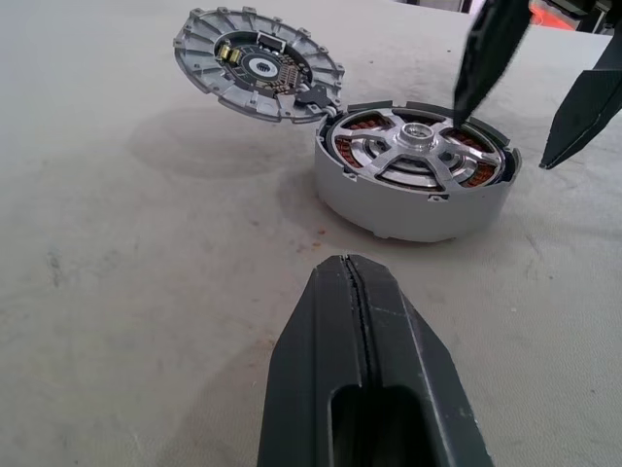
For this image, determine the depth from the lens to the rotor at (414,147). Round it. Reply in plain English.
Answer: Looks like 17 centimeters.
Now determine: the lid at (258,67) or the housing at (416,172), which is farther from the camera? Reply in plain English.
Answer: The lid.
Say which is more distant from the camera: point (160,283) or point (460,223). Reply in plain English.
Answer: Point (460,223) is further away.
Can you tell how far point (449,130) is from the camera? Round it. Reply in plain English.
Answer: I'd estimate 19 centimeters.
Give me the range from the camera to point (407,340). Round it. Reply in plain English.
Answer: That's 6 centimeters.
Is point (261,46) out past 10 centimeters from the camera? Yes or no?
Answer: Yes.
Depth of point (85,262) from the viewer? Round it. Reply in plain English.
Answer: Point (85,262) sits about 14 centimeters away.
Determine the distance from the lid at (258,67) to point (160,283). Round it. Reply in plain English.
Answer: Close to 12 centimeters.
